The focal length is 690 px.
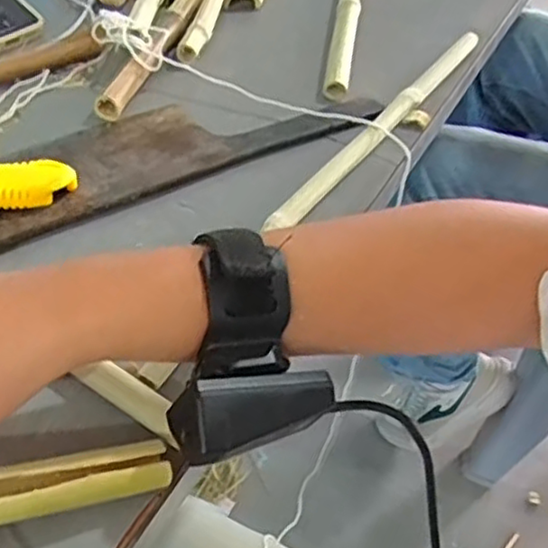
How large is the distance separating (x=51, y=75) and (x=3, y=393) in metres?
0.379

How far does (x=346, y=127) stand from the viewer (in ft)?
1.696

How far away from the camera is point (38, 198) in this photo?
0.424 m

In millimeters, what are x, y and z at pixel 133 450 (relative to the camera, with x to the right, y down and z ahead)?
(-62, 78, 298)

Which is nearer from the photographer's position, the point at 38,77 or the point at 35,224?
the point at 35,224

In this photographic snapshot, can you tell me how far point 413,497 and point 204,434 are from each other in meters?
1.033

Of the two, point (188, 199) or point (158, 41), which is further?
point (158, 41)

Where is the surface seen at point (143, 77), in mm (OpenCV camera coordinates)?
(-102, -153, 540)

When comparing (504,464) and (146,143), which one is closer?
(146,143)

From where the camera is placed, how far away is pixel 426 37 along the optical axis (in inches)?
25.20

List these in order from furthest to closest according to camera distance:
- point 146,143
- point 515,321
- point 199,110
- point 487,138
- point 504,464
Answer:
point 504,464 > point 487,138 > point 199,110 > point 146,143 > point 515,321

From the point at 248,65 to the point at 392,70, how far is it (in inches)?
4.57

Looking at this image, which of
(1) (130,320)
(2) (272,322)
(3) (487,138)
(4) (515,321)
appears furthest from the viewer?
(3) (487,138)

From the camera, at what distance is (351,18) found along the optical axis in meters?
0.618

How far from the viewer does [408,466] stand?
124.9 centimetres

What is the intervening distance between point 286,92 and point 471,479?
0.921 metres

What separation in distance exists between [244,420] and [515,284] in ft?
0.460

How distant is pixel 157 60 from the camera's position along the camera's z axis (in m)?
0.543

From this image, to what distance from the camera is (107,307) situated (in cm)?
26.5

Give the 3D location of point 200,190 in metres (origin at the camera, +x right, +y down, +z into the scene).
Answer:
(-0.049, -0.054, 0.458)

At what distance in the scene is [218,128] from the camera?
54.6 centimetres

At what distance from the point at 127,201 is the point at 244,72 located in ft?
0.598

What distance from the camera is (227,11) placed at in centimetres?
65.3
